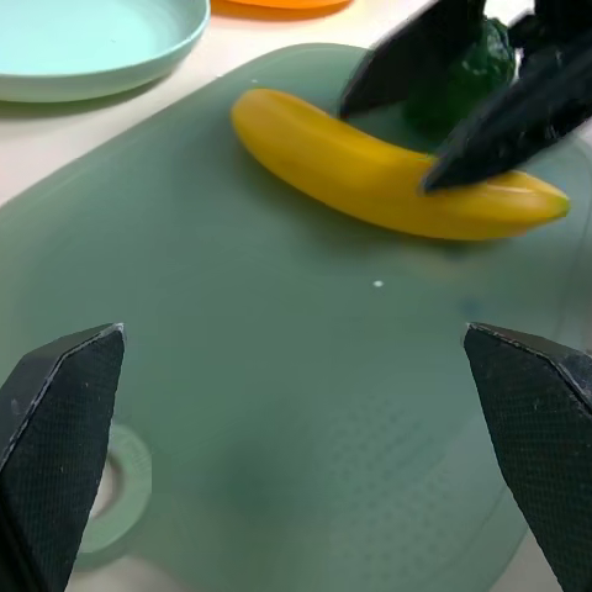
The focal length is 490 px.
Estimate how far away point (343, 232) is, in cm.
20.4
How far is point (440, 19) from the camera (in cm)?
20.7
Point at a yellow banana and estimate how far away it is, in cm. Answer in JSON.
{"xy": [366, 178], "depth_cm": 19.1}
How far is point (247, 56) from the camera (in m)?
0.302
